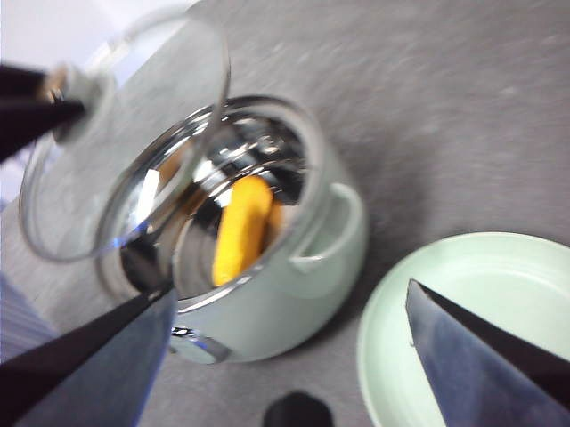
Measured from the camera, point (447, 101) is 47.2 cm away.
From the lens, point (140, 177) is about 41.1 cm away.
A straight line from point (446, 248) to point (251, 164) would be 22.3 cm long.
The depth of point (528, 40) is 46.7 cm.
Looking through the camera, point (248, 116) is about 41.0 cm away.
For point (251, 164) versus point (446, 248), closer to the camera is point (446, 248).
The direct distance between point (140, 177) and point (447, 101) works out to 35.5 cm.
